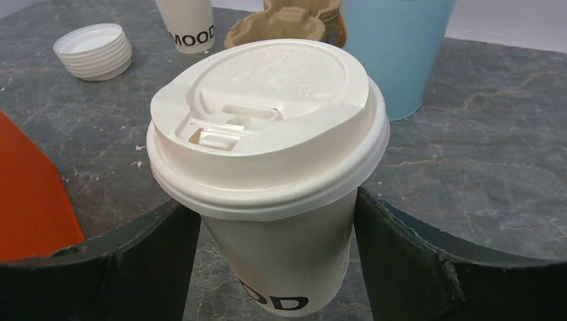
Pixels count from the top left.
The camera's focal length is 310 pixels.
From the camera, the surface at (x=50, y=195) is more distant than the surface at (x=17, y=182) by 4.6cm.
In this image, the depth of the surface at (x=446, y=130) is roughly 34.0cm.
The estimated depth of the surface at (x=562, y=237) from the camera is 25.3cm.
